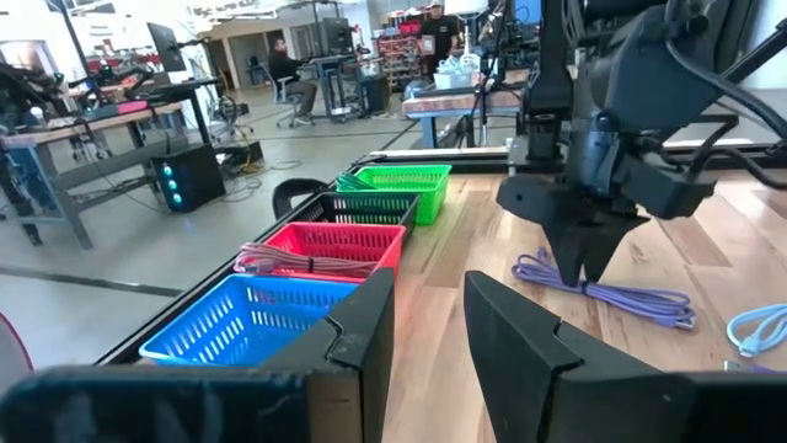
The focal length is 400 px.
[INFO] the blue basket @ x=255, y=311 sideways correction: 15 centimeters left
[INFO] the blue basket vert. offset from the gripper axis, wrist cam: 16 centimeters down
